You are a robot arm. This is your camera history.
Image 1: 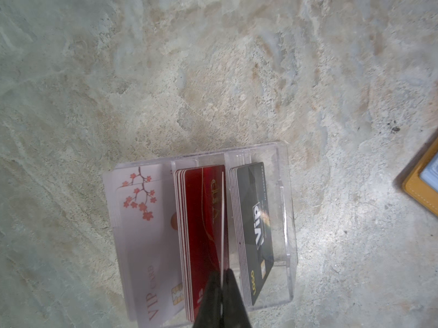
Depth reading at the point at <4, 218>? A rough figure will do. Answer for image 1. approximately 8 inches
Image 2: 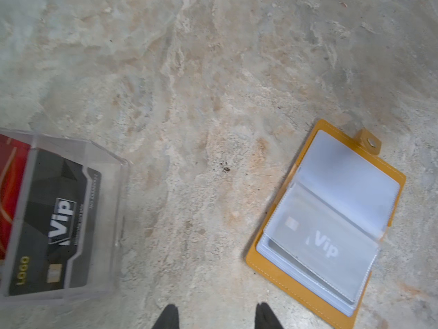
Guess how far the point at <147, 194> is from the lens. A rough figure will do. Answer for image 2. approximately 8 inches
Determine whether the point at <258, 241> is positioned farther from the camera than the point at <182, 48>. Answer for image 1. no
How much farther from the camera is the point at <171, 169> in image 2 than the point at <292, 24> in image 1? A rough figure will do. 2 inches
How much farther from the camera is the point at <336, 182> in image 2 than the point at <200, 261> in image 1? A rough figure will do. 4 inches
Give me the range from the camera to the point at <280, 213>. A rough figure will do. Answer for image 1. approximately 6 inches
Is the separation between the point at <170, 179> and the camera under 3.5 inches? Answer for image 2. no
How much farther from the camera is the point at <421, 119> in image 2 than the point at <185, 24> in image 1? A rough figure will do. 4 inches
